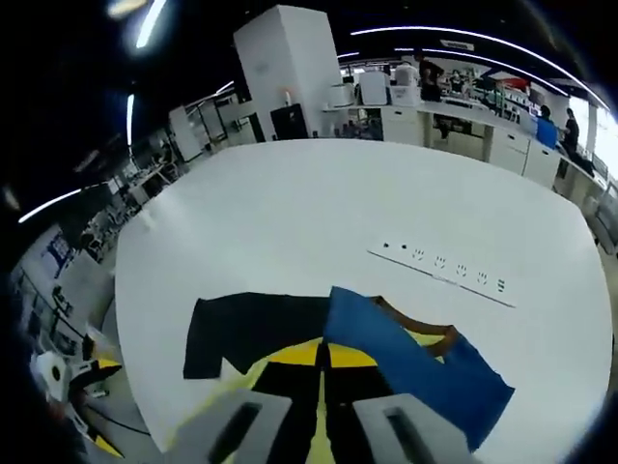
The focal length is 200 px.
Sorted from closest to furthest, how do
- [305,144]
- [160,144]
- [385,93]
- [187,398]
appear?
1. [187,398]
2. [305,144]
3. [385,93]
4. [160,144]

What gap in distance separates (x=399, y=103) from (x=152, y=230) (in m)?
2.211

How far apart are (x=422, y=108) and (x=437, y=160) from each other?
144.3 centimetres

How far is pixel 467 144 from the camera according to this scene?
2528 mm

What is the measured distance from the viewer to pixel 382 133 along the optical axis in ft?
6.054

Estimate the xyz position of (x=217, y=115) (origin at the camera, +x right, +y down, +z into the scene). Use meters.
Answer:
(-2.843, -3.735, 4.327)

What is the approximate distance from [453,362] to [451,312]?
79 mm

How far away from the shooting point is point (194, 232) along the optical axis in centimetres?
54.8

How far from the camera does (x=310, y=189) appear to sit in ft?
1.836

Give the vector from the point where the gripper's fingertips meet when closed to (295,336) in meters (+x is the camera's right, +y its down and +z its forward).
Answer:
(-0.043, 0.070, 0.141)

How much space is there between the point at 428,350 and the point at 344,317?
0.543ft

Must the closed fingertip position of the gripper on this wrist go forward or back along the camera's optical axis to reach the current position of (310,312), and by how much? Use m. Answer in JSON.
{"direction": "forward", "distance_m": 0.166}

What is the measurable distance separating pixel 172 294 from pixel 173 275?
6.7 cm

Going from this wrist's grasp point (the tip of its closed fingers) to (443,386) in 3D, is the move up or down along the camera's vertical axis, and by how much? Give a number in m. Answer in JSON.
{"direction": "down", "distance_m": 0.103}

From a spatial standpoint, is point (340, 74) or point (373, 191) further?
point (340, 74)

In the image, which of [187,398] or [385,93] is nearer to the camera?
[187,398]

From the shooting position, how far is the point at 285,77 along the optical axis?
177.9 centimetres

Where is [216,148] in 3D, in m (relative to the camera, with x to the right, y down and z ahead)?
(-2.883, -2.822, 4.750)

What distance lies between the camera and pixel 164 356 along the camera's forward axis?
0.268 m

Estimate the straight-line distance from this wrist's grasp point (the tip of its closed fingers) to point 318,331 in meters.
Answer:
0.156

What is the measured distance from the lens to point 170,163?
370.5 centimetres

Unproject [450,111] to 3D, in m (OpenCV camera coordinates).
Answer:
(1.289, -1.335, 1.345)

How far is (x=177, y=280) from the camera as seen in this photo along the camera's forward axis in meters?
0.409

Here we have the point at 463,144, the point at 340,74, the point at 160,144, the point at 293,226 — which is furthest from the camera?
the point at 160,144

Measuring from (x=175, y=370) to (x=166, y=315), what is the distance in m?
0.140

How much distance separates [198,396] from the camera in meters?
0.213

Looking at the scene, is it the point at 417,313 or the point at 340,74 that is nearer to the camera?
the point at 417,313
